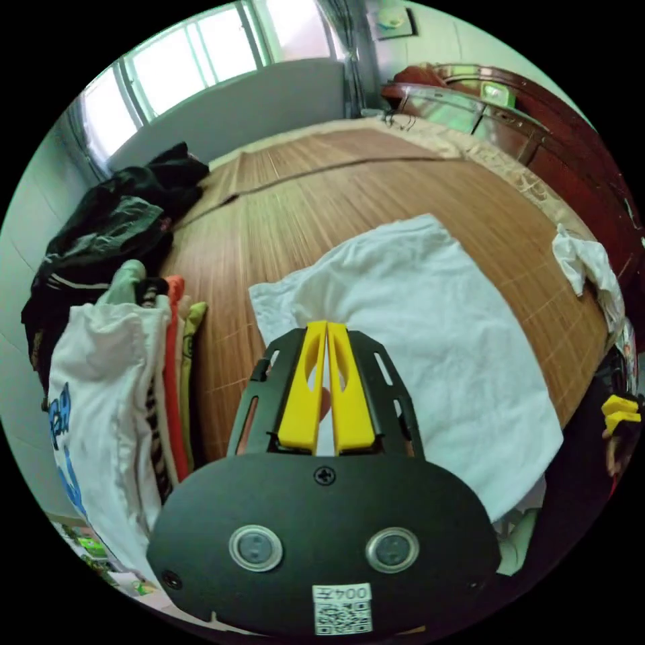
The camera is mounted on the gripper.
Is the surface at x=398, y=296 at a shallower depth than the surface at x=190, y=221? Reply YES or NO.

YES

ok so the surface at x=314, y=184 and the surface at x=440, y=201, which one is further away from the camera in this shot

the surface at x=314, y=184

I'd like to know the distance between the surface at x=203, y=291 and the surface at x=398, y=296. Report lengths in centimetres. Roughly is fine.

approx. 32 centimetres

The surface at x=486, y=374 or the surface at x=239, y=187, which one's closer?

the surface at x=486, y=374

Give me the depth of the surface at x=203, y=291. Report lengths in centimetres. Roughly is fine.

approx. 30 centimetres

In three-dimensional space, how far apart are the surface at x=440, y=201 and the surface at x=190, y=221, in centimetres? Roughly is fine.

approx. 68 centimetres

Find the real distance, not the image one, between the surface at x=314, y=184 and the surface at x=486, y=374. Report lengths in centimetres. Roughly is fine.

approx. 53 centimetres

